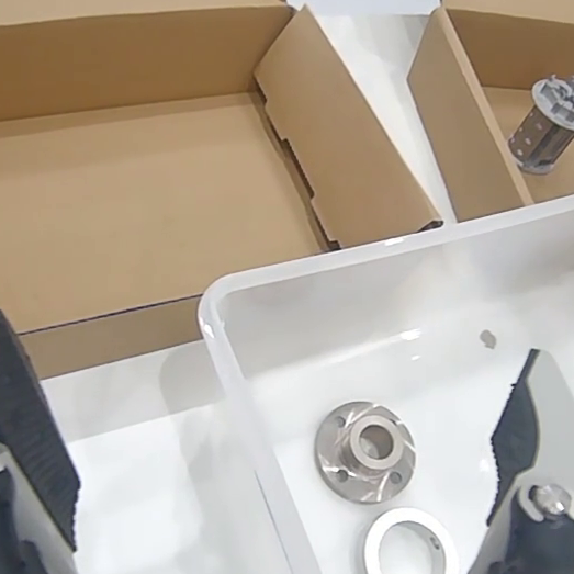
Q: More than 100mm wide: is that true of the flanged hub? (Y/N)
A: N
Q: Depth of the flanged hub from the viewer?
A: 284mm
